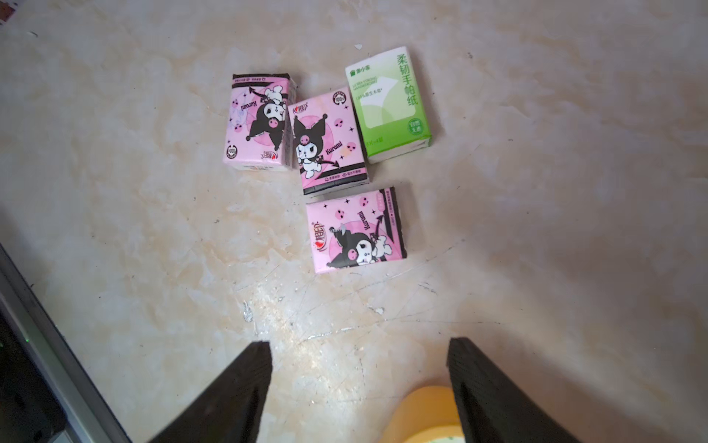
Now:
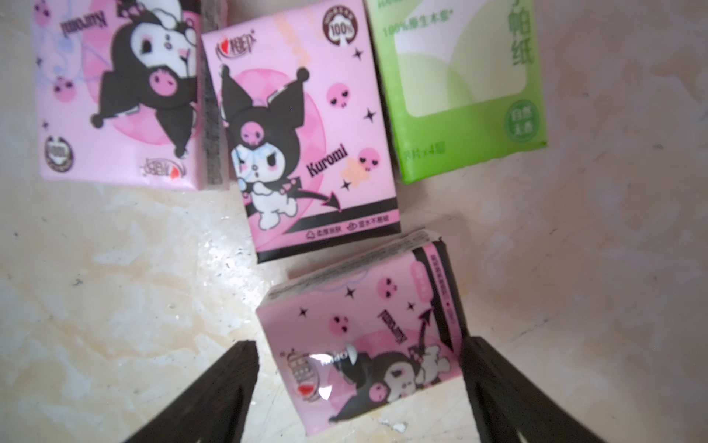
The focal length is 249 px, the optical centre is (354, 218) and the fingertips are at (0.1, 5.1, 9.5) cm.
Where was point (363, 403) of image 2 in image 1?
[344, 258]
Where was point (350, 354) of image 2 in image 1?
[342, 229]
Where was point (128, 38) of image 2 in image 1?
[263, 109]
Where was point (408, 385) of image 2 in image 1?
[368, 254]
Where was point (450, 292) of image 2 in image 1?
[393, 209]
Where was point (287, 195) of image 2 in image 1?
[317, 163]
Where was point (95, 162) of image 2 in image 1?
[245, 153]
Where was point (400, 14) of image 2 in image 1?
[362, 92]
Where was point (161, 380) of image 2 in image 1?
[248, 276]
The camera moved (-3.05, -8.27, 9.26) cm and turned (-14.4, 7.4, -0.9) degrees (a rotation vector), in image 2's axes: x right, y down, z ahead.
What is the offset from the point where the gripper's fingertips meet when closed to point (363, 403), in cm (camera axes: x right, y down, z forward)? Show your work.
Same point in image 1: (344, 258)
Lens distortion: small
Corrected for the turn = (344, 258) rotated by (14.4, -7.4, 0.9) degrees = (311, 195)
Shift in y = 195 - 403 = -208 px
Pixels from centre = 195 - 218 = -23 px
Depth = (focal length * move down - pixels from centre * move ahead) / shift = (249 * (-8.27) - (-23) * 9.26) / (-208) = (-2059.23 - (-212.98)) / (-208) = -1846.25 / (-208) = 8.9 cm
Right of the camera ≈ 0.3 cm
Down from the camera ≈ 6.2 cm
From the fingertips = (right, down, depth) - fingertips = (0.3, 6.2, 8.9) - (0.1, 5.1, 9.5) = (0.2, 1.1, -0.6) cm
Between the fingers? yes
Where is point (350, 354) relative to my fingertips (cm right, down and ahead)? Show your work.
Same point in image 1: (342, 229)
Lens distortion: small
Corrected for the turn = (342, 229) rotated by (14.4, -7.4, 0.9) degrees = (309, 165)
Shift in y = 165 - 354 = -189 px
Pixels from centre = 165 - 218 = -53 px
Depth = (focal length * move down - pixels from centre * move ahead) / shift = (249 * (-8.27) - (-53) * 9.26) / (-189) = (-2059.23 - (-490.78)) / (-189) = -1568.45 / (-189) = 8.3 cm
Right of the camera ≈ -0.2 cm
Down from the camera ≈ 4.2 cm
From the fingertips = (right, down, depth) - fingertips = (-0.2, 4.2, 8.3) - (0.1, 5.1, 9.5) = (-0.3, -0.9, -1.2) cm
Between the fingers? maybe
